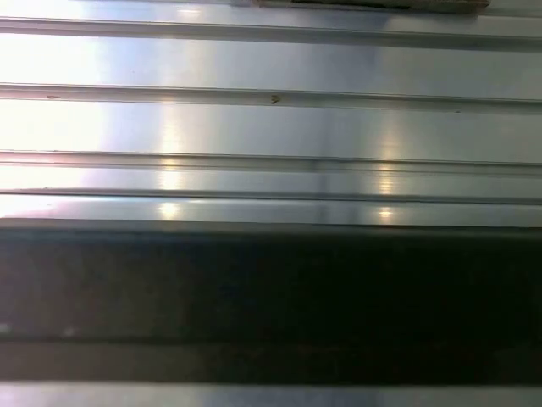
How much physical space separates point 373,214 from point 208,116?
0.12 metres

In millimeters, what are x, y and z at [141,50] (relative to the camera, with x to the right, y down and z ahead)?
(-77, -95, 201)

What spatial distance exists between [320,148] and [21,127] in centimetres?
18.1

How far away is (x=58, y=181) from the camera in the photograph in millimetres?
203

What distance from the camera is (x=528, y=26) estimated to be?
209 millimetres

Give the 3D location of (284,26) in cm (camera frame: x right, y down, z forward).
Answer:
(0.9, -11.0, 20.4)

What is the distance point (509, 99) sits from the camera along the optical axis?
0.686 ft

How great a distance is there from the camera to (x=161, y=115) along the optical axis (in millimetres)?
204

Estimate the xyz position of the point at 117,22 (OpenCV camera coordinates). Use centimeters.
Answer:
(-9.1, -11.1, 20.0)

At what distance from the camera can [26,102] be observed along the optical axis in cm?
20.0

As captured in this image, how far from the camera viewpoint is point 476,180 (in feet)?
0.69

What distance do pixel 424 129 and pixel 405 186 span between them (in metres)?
0.04

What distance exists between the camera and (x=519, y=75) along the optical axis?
20.9 centimetres

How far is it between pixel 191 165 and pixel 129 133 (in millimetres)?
42

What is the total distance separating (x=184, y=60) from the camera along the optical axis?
0.20m

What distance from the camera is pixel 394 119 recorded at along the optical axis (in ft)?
0.69

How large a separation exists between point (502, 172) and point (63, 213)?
0.27 m

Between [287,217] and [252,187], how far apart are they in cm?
2.8
